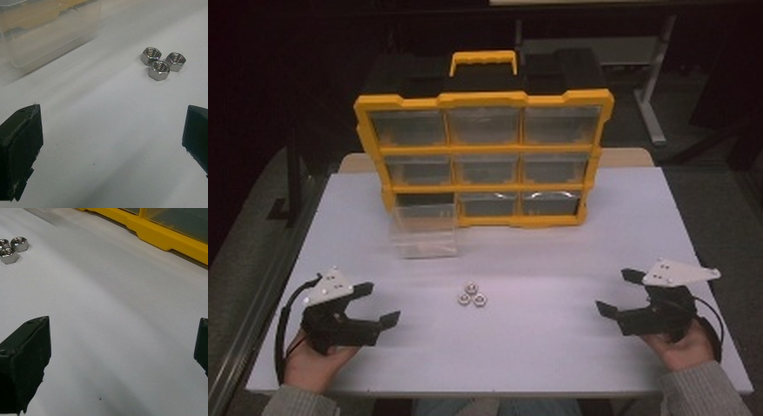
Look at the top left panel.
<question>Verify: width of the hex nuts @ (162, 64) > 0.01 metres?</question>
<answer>Yes.</answer>
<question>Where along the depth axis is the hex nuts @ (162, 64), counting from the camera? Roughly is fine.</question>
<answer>About 0.23 metres.</answer>
